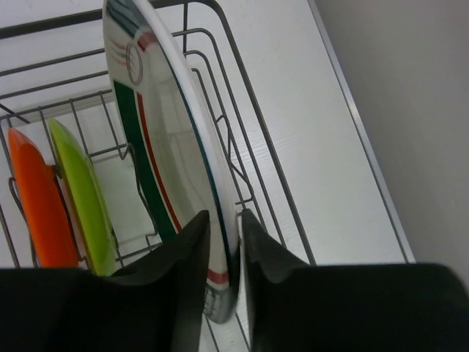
In a selfie-style mirrored version of this photo, is the orange plate at (42, 205) on the right side?
Yes.

Drag the orange plate at (42, 205) horizontally toward the nearest side edge of the frame. Which of its sides is at the back, right or left?
Right.

